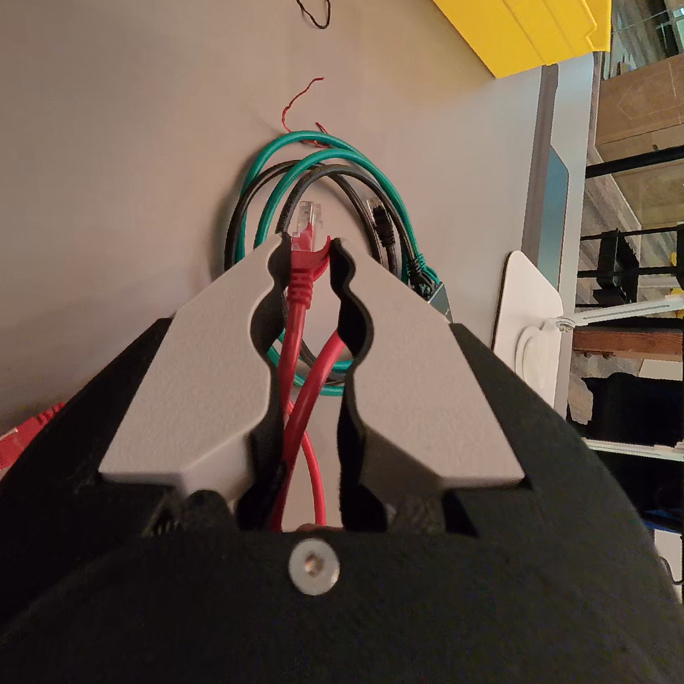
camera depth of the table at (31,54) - 14.9 centimeters.
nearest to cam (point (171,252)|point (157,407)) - Point (157,407).
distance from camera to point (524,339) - 47.9 centimeters.
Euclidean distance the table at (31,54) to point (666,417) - 219.2 centimeters.
